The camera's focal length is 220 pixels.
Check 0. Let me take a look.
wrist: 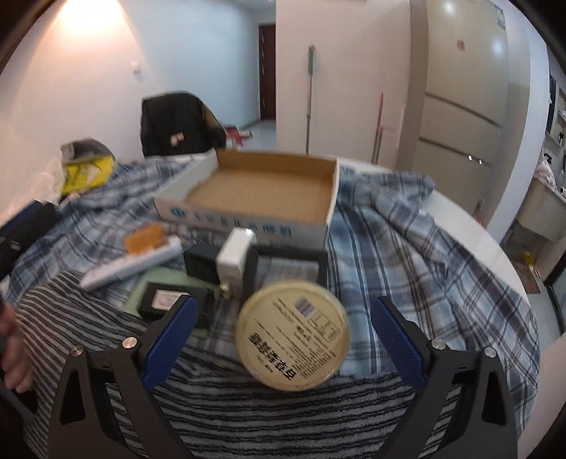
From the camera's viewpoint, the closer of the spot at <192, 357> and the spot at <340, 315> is the spot at <340, 315>.
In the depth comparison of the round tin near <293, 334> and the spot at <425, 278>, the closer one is the round tin near <293, 334>.
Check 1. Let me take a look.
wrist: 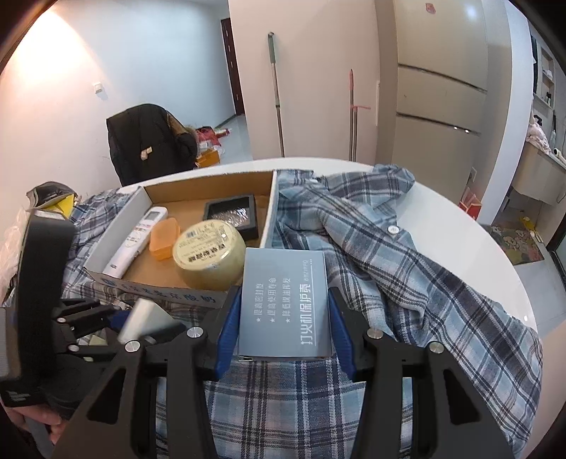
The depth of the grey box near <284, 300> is 0.107 meters.
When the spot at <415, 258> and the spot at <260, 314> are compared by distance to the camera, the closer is the spot at <260, 314>.
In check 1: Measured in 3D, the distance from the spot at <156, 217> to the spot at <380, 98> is 1.396 meters.
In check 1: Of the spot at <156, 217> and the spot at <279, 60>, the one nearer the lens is the spot at <156, 217>.
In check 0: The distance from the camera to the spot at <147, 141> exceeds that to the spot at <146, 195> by 0.855 meters.
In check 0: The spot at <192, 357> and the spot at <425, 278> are 0.228 meters apart.
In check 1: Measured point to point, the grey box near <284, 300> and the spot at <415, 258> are 0.145 meters apart.
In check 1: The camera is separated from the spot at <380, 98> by 1.062 meters.
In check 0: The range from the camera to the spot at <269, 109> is 3.824 meters.
